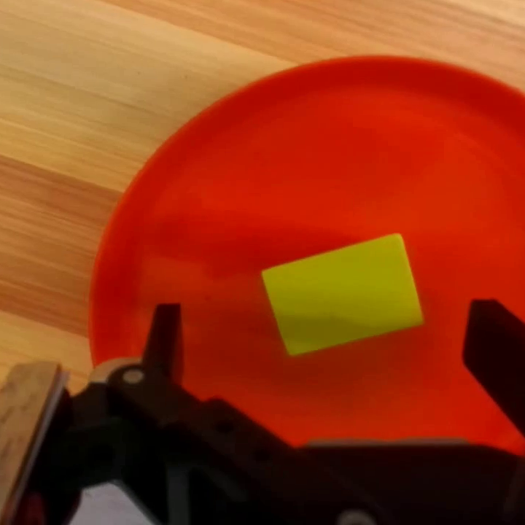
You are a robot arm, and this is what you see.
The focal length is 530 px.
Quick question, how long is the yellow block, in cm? Approximately 5.0 centimetres.
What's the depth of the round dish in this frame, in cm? Around 18.7 centimetres.
